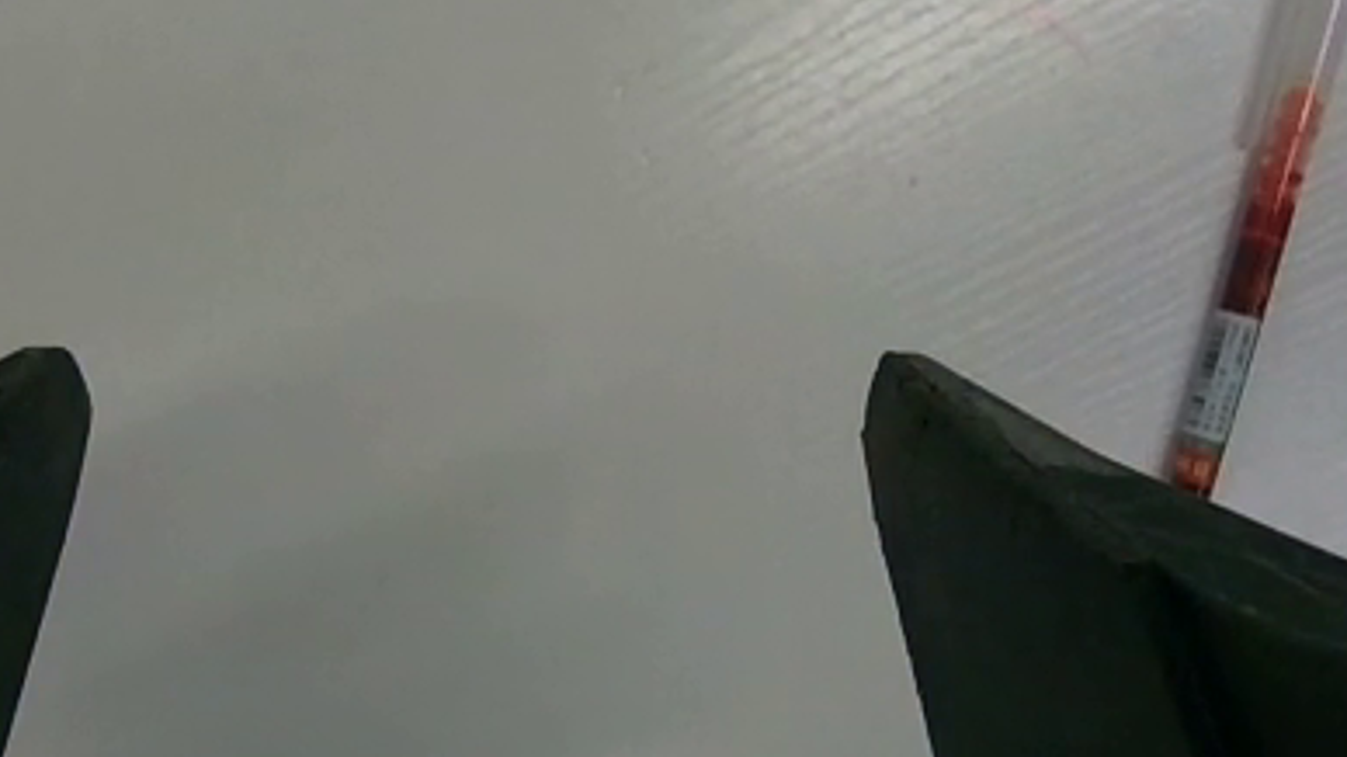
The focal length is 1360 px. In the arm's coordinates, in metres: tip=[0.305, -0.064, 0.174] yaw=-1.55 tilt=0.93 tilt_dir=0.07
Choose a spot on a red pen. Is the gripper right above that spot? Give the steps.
Red pen: pixel (1317, 1)
Going straight down, the gripper lands at: (542, 331)
Gap right in the image ≈ 0.181 m
Gap up in the image ≈ 0.076 m
Image right, in the arm's axes = (cos(yaw), sin(yaw)) = (cos(-1.55), sin(-1.55)) = (0.021, -1.000)
Image up, in the arm's axes = (-sin(yaw), cos(yaw)) = (1.000, 0.021)
Move = gap right × image right + gap up × image up = 0.181 × (0.021, -1.000) + 0.076 × (1.000, 0.021) = (0.080, -0.179) m
Target = tip + move = (0.305, -0.064) + (0.080, -0.179) = (0.385, -0.243) m
Distance to move = √(0.080² + (-0.179)²) = 0.196 m
Lined up (within 0.02 m)? 0.196 ≥ 0.02, so no
